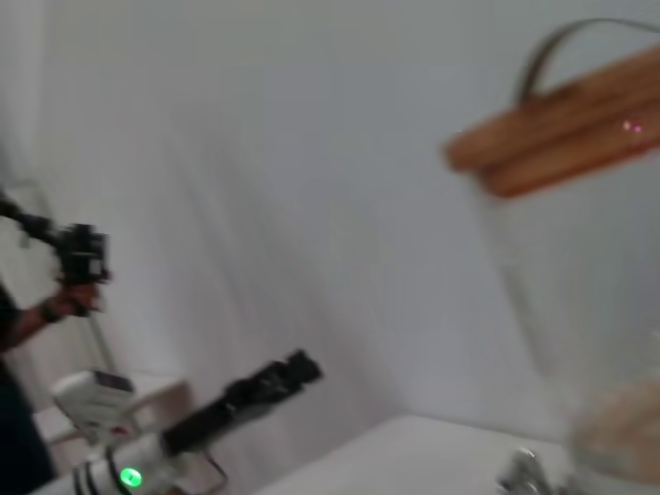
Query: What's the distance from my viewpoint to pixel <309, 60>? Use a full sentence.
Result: Pixel <309, 60> is at a depth of 895 millimeters.
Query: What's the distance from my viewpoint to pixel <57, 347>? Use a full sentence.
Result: Pixel <57, 347> is at a depth of 2952 millimeters.
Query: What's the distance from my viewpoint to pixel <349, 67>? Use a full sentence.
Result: Pixel <349, 67> is at a depth of 830 millimeters.
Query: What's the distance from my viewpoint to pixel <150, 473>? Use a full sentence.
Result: Pixel <150, 473> is at a depth of 669 millimeters.
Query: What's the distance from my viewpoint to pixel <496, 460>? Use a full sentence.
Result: Pixel <496, 460> is at a depth of 754 millimeters.
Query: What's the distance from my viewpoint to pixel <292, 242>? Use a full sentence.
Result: Pixel <292, 242> is at a depth of 1111 millimeters.
